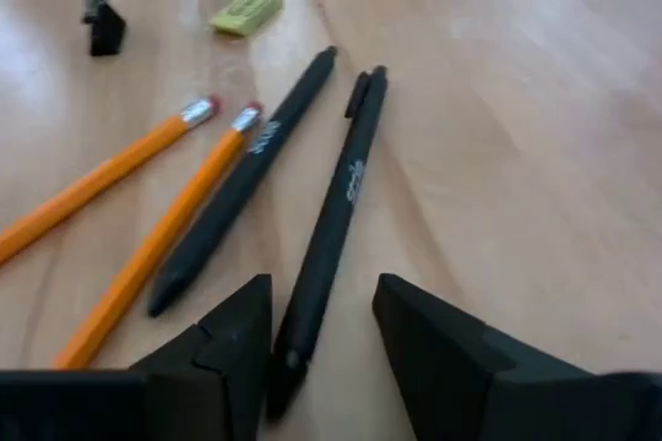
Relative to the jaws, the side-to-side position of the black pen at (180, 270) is 4 cm left.
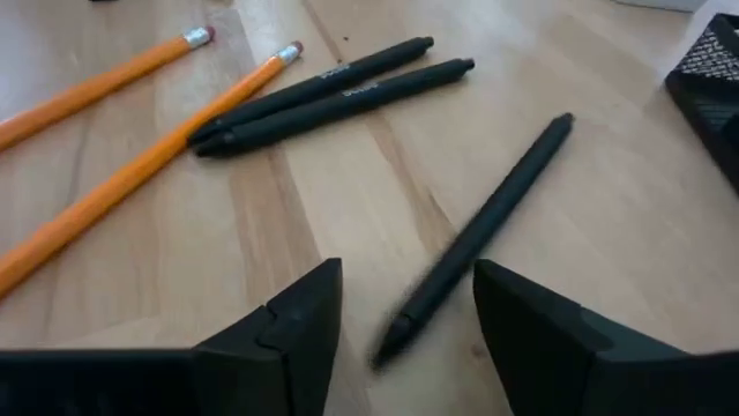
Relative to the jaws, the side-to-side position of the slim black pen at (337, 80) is 3 cm left.
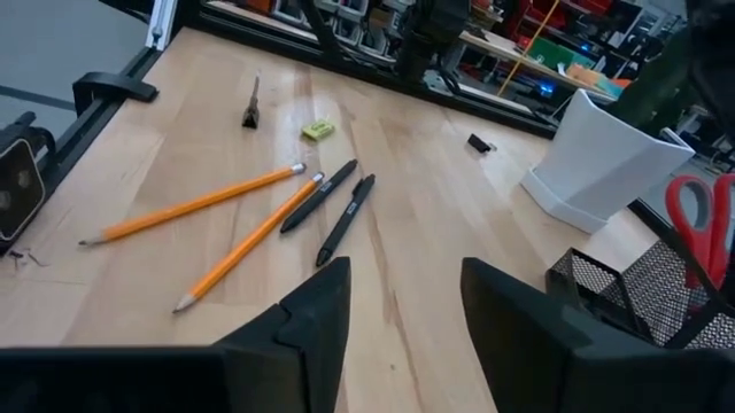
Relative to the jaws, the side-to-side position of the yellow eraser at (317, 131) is 7 cm left.
